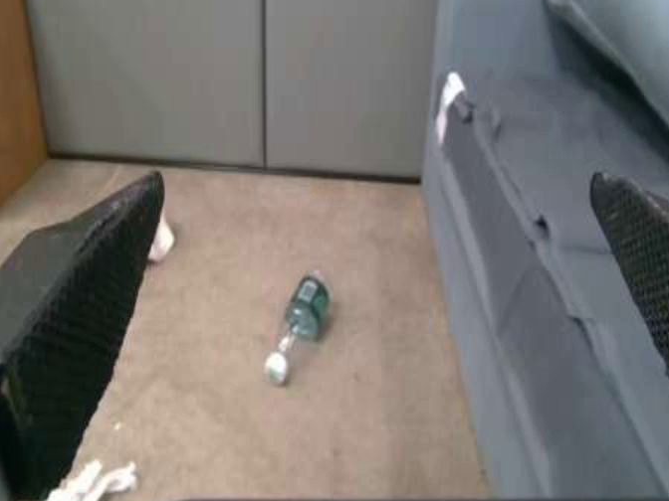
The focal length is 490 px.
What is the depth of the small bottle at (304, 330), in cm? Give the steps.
Actual size: about 5.9 cm
Endpoints: (284, 323), (319, 336)
Size in pixels = sqrt((319 - 284)^2 + (336 - 323)^2) = 37 px
Depth = focal length * actual size / size in pixels = 490 * 5.9 / 37 = 78.1 cm
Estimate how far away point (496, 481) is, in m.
0.563
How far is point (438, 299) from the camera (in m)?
0.887
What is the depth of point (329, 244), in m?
1.008
